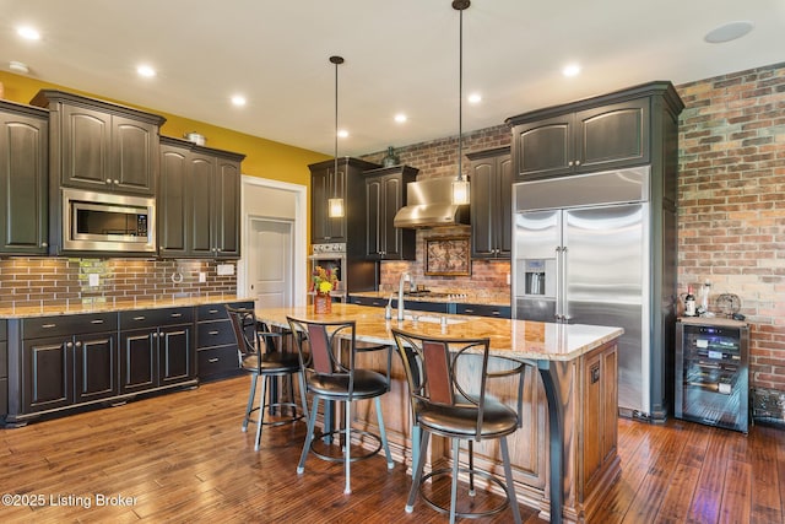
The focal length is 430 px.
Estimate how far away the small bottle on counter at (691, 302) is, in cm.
375.0
